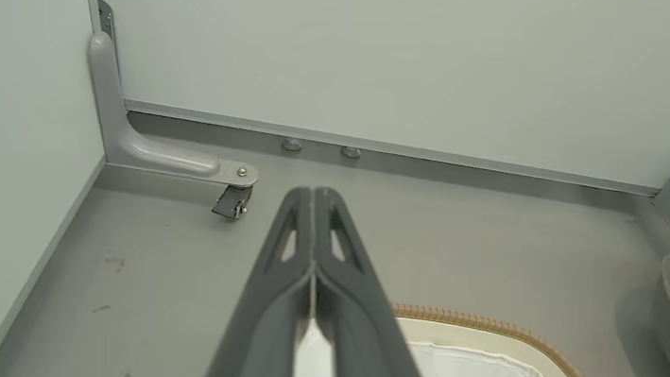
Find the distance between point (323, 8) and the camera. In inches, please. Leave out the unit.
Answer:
23.8
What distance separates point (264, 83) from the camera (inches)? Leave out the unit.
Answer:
26.7
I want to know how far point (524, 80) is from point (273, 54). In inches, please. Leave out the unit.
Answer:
14.5
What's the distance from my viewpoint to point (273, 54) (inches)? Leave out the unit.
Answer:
25.5
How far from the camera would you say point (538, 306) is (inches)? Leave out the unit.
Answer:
26.9
